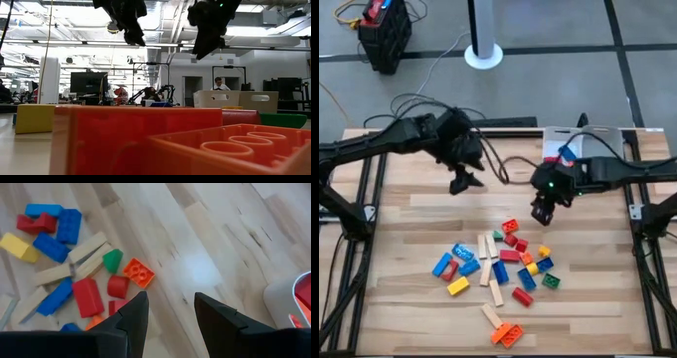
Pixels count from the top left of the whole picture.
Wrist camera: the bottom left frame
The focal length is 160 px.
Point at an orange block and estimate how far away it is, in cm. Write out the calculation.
Position in the image: (138, 273)
Edges: (127, 264), (150, 282)
Apparent size = √((150 − 127)² + (282 − 264)²) = 29 px
Actual size ≈ 4.9 cm
Depth = focal length × actual size / apparent size = 160 × 4.9 / 29 = 27.0 cm
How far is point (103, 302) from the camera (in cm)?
28.2
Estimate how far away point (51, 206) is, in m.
0.310
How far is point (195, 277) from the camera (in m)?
0.268
